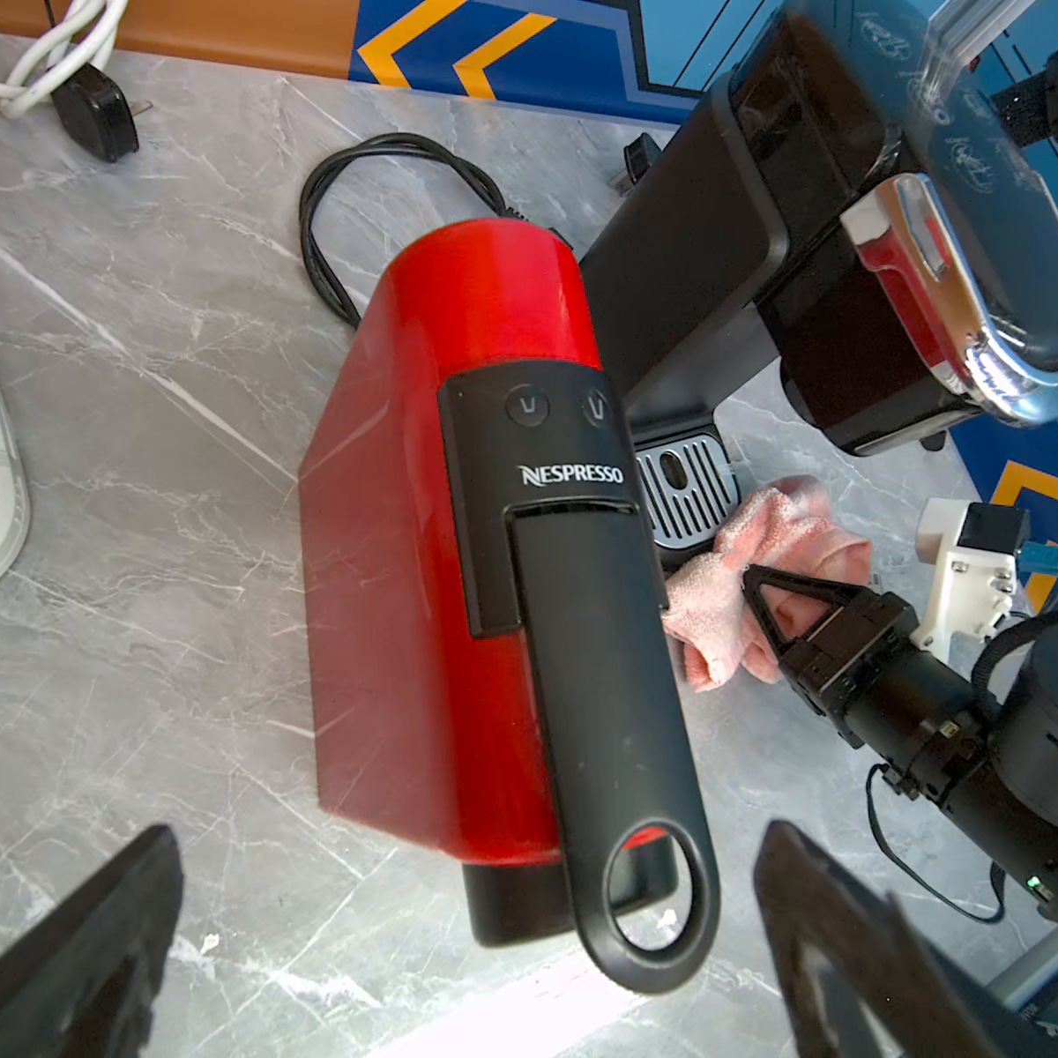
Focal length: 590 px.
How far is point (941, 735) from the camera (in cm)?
29.0
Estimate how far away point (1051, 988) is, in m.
0.416
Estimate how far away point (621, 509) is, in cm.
17.2
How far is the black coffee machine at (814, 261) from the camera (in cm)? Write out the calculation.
Actual size ≈ 17.6 cm
Endpoints: (739, 64), (885, 448)
Size in pixels = √((885 - 739)² + (448 - 64)²) = 411 px
Distance from the camera = focal length × actual size / size in pixels = 590 × 17.6 / 411 = 25.3 cm
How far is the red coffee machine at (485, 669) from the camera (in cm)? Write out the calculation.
Actual size ≈ 19.5 cm
Endpoints: (405, 250), (537, 935)
Size in pixels = √((537 - 405)² + (935 - 250)²) = 698 px
Distance from the camera = focal length × actual size / size in pixels = 590 × 19.5 / 698 = 16.5 cm
